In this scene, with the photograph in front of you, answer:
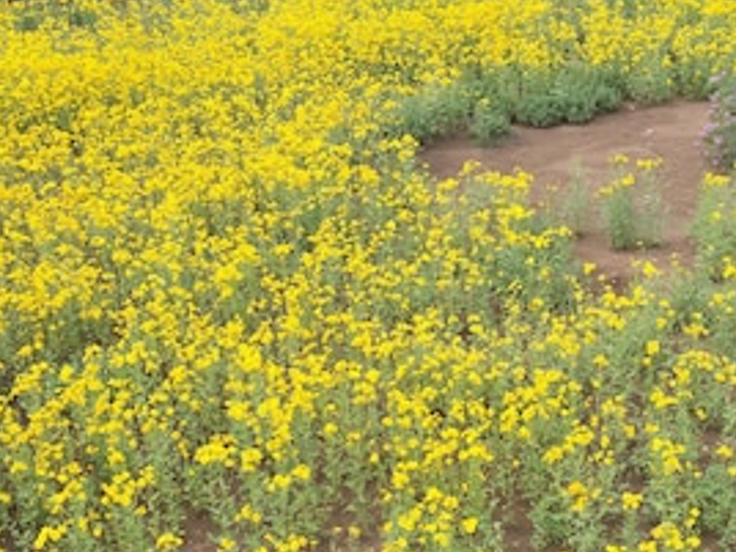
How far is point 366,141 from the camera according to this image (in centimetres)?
1205

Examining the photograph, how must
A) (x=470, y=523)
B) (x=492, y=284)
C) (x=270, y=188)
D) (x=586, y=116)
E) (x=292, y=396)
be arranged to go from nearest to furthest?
(x=470, y=523)
(x=292, y=396)
(x=492, y=284)
(x=270, y=188)
(x=586, y=116)

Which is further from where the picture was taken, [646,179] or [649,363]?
[646,179]

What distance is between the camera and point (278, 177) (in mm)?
10212

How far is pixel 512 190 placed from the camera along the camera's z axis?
9.98 meters

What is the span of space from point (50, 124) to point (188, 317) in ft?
17.7

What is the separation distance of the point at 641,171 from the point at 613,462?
19.7 feet

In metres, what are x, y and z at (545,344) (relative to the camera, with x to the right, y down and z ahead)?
(1.34, 0.52, 7.40)

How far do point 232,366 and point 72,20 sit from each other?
13.4 metres

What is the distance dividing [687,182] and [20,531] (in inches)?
317

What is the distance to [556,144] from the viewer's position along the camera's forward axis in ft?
42.6

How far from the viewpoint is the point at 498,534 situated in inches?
226

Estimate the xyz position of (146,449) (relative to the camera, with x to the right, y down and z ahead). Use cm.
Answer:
(-150, 120, 700)

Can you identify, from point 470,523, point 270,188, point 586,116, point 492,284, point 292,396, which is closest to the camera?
point 470,523

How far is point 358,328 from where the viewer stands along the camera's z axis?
299 inches

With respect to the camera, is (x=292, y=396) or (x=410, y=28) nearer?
(x=292, y=396)

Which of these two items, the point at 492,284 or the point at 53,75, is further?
the point at 53,75

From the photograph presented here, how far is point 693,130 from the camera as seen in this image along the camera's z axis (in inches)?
514

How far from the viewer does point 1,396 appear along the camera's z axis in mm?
7618

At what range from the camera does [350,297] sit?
8401 millimetres

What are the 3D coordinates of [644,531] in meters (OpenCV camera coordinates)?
(1.73, 1.60, 6.04)

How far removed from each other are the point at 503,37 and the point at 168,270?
7.87 m

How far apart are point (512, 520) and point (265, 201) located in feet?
16.5
